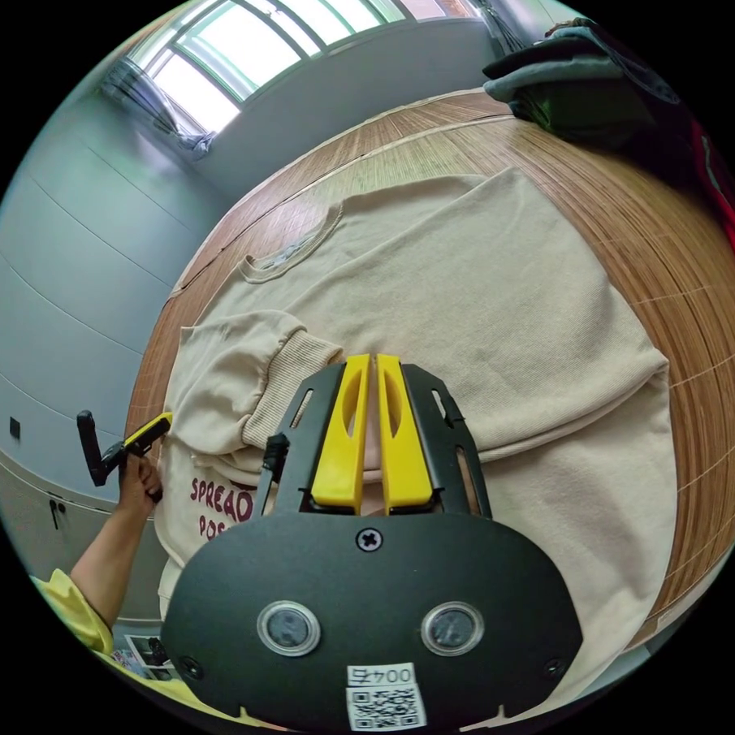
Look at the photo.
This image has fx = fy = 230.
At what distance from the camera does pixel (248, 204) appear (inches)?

roughly 37.3 inches

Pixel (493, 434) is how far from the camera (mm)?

roughly 130 millimeters

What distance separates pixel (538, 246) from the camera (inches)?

roughly 6.2 inches

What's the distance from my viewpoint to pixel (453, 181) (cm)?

roughly 24.2 centimeters

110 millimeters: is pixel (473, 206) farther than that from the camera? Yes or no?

yes

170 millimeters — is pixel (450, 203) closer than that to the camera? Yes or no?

no

